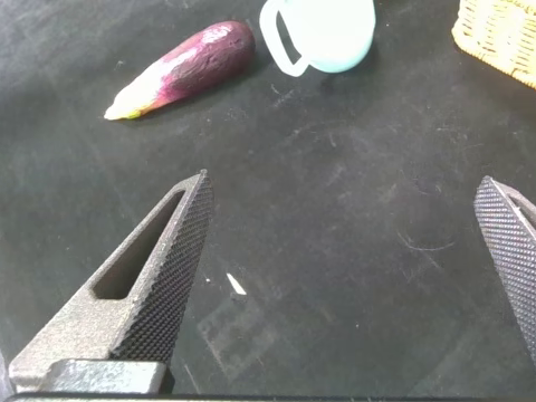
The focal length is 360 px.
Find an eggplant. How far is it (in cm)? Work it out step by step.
Location: (211, 57)
Endpoints: (114, 101), (253, 36)
Size in pixels = sqrt((253 - 114)^2 + (101 - 36)^2) = 153 px
Actual size: about 15.2 cm
Distance = focal length * actual size / size in pixels = 360 * 15.2 / 153 = 35.8 cm
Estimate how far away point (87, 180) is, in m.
0.35
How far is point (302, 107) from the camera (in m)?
0.32
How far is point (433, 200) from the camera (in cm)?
26.0
